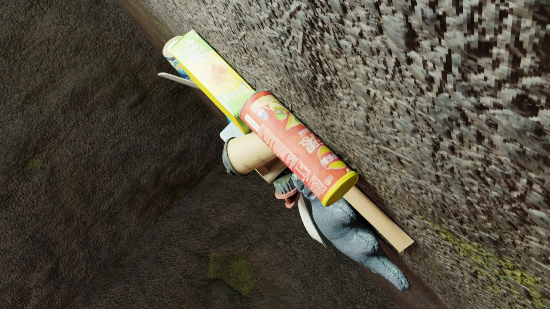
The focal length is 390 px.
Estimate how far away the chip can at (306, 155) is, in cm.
63.9
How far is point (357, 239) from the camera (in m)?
0.859
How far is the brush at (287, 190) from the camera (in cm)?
94.3
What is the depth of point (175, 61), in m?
1.020
